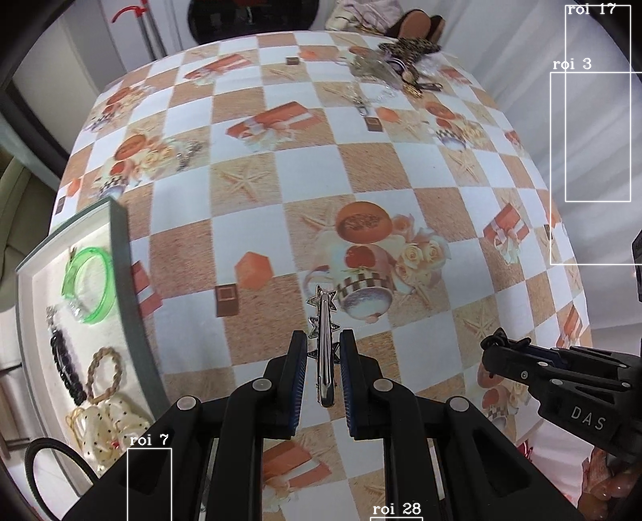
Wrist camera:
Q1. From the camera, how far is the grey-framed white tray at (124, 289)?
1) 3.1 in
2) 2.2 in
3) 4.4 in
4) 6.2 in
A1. 4

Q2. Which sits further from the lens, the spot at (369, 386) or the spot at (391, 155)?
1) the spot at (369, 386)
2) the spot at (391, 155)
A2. 2

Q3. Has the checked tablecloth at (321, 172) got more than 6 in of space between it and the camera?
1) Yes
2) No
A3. 1

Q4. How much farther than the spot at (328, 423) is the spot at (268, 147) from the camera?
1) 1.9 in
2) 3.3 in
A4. 1

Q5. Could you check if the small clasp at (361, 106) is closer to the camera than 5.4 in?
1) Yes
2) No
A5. 2

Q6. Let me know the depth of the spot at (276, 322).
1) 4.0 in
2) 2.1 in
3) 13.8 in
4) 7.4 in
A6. 4

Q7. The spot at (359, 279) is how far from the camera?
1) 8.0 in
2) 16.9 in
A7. 1

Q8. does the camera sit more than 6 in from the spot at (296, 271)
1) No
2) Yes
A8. 2

